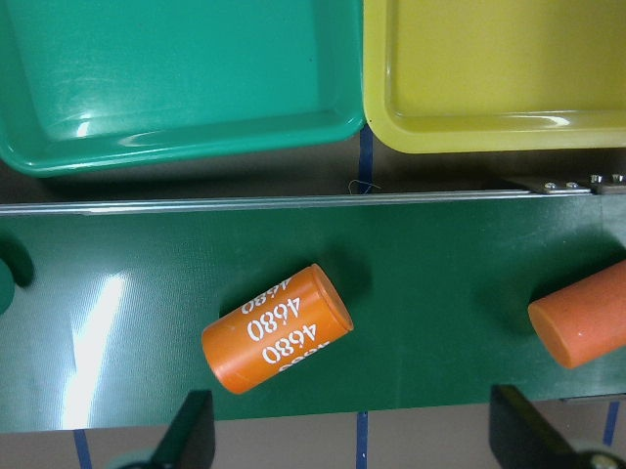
Input: Estimate depth: the orange cylinder at (298, 317). Say it as you would aloud.
Output: Ten inches.
Input: Do we move right or left to line up with the orange cylinder at (298, 317)?
Output: Left.
